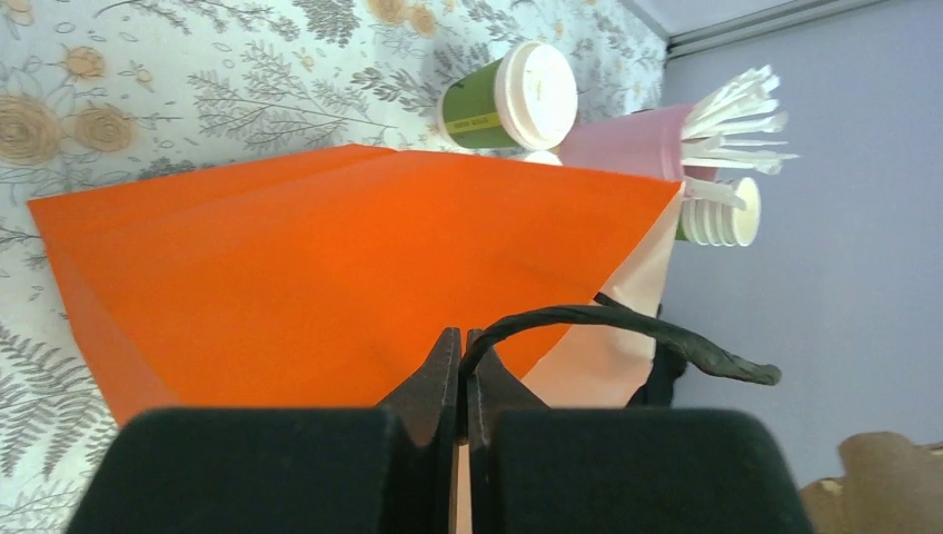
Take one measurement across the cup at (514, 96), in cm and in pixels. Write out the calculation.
True span ≈ 12.6 cm
Opposite edges: (442, 96), (576, 96)
Apparent span = 576 − 442 = 134 px
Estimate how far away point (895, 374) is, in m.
0.588
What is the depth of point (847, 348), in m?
0.624
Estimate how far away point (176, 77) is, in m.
0.322
